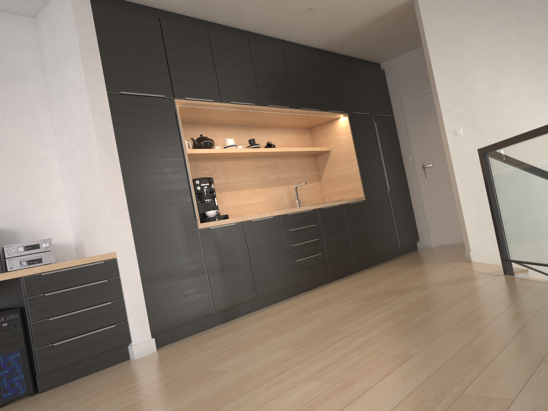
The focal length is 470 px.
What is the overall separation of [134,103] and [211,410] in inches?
95.9

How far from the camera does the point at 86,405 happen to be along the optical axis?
2431mm

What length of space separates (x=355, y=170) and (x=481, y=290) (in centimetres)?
277

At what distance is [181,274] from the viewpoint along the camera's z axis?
366 cm

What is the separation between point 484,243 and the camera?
465cm

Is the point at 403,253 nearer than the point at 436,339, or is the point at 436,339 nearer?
the point at 436,339

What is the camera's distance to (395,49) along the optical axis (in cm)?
630

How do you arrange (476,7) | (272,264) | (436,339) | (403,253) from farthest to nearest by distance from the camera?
(403,253) → (476,7) → (272,264) → (436,339)

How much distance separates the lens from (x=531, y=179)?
316cm

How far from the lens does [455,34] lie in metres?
4.74

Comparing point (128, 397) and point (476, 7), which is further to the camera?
point (476, 7)

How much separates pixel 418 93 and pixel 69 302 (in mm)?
5222

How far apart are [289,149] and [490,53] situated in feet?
7.49

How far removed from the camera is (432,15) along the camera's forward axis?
474 cm

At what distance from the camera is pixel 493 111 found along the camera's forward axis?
15.5 ft

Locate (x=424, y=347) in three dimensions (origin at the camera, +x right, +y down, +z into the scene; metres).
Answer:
(0.73, 0.69, 2.30)

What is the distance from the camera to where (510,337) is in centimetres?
220

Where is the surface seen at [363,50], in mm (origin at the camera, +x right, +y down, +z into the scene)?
(1148, -1990, 6076)

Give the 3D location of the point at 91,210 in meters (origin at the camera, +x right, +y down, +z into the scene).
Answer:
(-1.34, 0.03, 3.47)

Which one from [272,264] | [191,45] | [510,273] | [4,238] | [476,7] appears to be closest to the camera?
[4,238]

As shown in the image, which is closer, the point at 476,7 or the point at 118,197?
the point at 118,197

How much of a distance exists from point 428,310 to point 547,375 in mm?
1306

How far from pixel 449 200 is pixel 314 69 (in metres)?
2.56
